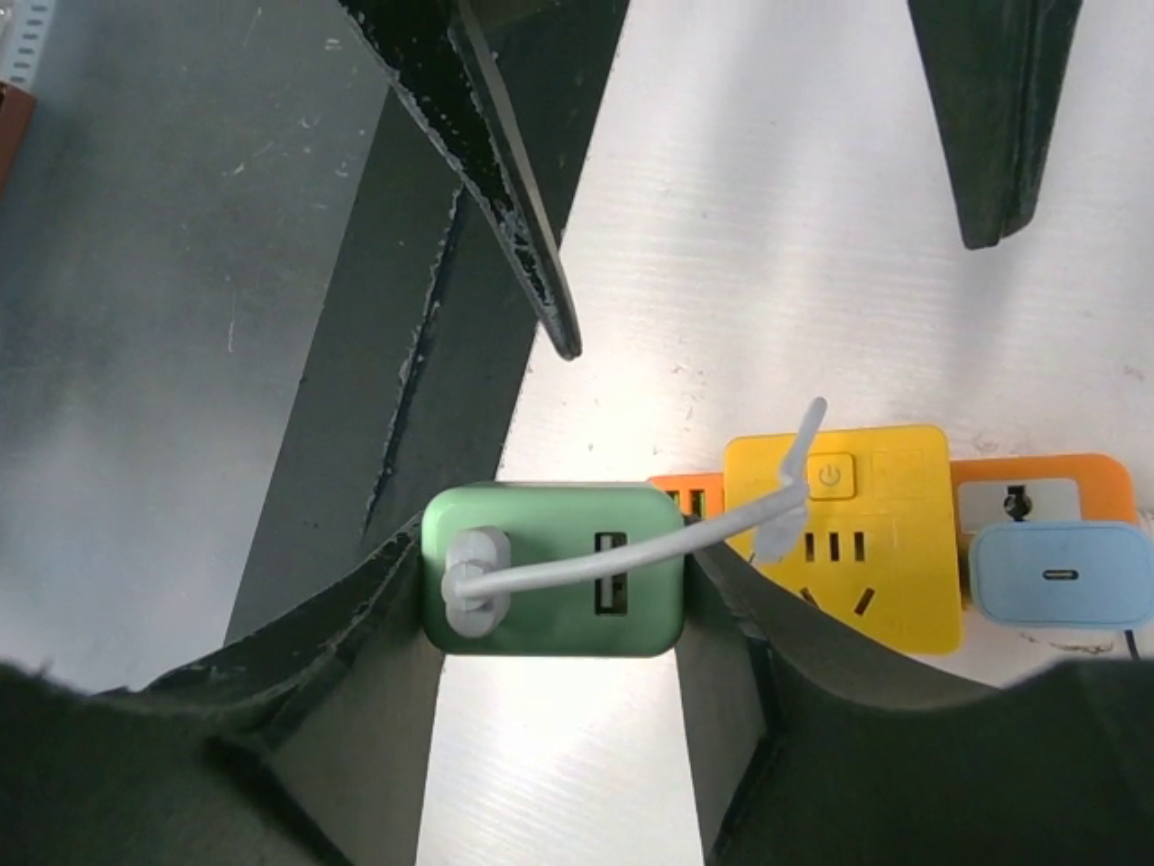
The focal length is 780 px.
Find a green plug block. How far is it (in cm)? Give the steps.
Pixel: (615, 614)
Edges: (551, 486), (551, 655)
Apparent size = 655 - 486 = 169 px
True size ≈ 2.6 cm
Depth = focal length · true size / apparent size = 780 · 2.6 / 169 = 12.0 cm
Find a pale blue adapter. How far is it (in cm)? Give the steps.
Pixel: (1062, 572)
Edges: (1063, 522), (1063, 626)
Apparent size = 626 - 522 = 104 px
True size ≈ 2.7 cm
Depth = focal length · true size / apparent size = 780 · 2.7 / 104 = 20.2 cm
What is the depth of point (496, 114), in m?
0.14
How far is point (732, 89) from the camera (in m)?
0.33
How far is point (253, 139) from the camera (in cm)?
44.6
